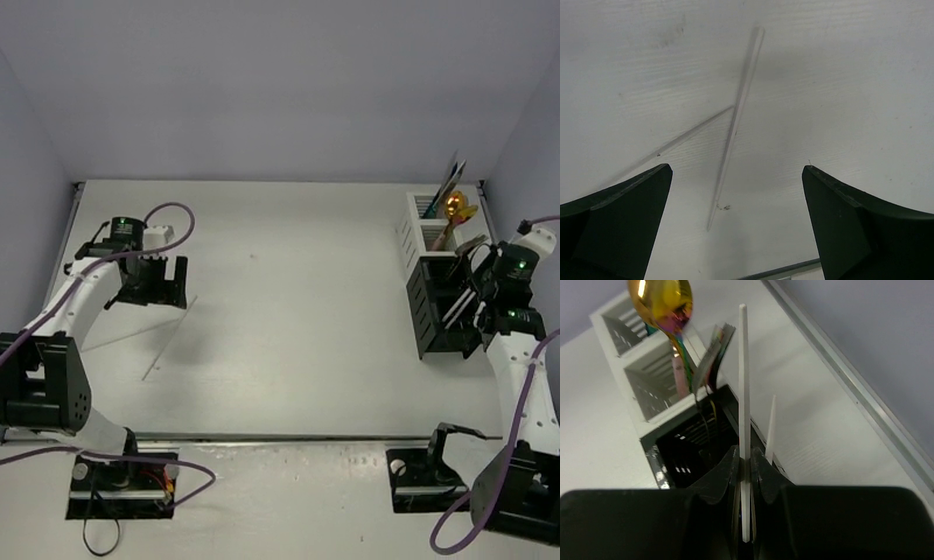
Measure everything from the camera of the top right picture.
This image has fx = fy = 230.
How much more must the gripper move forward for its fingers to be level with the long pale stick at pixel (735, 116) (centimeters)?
8.0
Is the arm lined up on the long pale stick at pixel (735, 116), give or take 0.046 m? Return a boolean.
true
